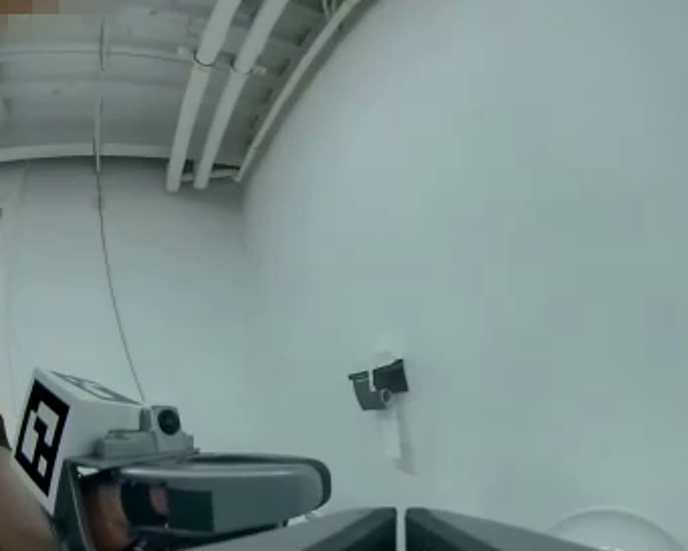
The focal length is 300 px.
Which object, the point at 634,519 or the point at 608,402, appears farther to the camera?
the point at 608,402

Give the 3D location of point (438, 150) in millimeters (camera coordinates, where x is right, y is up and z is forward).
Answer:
(257, 366, 850)

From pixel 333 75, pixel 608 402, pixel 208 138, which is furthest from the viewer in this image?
pixel 208 138

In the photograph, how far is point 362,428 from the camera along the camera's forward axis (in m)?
1.06

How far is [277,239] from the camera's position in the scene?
65.78 inches

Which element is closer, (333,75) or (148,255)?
(333,75)

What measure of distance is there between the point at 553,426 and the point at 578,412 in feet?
0.22

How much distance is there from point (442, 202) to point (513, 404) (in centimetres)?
56.8

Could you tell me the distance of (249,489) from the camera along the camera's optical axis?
108mm

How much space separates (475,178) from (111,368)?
183.8cm

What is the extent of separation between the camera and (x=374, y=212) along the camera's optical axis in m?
1.05

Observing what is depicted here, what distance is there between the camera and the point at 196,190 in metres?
2.11

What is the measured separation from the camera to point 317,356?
4.329ft

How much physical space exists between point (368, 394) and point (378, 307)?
0.955 ft

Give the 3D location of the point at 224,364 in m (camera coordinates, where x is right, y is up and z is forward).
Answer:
(-0.706, -0.488, 1.699)

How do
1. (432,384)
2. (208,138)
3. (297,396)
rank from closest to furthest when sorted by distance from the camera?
1. (432,384)
2. (297,396)
3. (208,138)

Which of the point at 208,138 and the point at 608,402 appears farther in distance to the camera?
the point at 208,138

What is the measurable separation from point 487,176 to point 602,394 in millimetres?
578

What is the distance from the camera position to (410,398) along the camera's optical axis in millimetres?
878

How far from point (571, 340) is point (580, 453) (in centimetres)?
25.8

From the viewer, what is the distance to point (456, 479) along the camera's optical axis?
70.8cm

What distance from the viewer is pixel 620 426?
0.41m

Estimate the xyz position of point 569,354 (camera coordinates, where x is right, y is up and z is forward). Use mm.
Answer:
(477, -145, 522)
